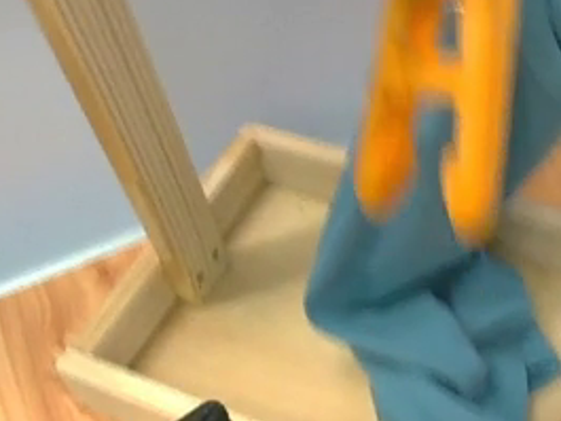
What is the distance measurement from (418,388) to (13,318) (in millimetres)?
313

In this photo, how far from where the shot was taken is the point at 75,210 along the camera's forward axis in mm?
686

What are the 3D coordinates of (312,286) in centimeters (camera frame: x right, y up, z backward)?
(2.0, -4.6, -50.1)

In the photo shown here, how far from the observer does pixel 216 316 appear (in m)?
0.587

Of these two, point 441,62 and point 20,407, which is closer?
point 441,62

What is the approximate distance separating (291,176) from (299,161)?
1.7 cm

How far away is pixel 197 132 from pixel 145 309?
6.83 inches

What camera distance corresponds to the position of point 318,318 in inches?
19.96

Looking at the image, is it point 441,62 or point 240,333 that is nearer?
point 441,62

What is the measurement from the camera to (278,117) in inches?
27.91

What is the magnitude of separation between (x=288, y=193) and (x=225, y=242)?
66mm

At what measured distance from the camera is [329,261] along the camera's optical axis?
48.8 centimetres

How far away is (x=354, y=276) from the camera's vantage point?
1.619ft

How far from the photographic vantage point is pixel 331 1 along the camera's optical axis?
2.147 ft

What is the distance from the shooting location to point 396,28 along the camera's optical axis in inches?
5.41

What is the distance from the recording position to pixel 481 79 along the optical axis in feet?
0.426

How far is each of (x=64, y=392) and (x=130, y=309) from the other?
0.248ft

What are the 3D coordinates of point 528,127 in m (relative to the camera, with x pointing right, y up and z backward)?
(0.121, 0.041, -0.396)

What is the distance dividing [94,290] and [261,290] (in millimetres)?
129

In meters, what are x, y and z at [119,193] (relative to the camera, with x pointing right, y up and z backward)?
(-0.125, 0.011, -0.687)
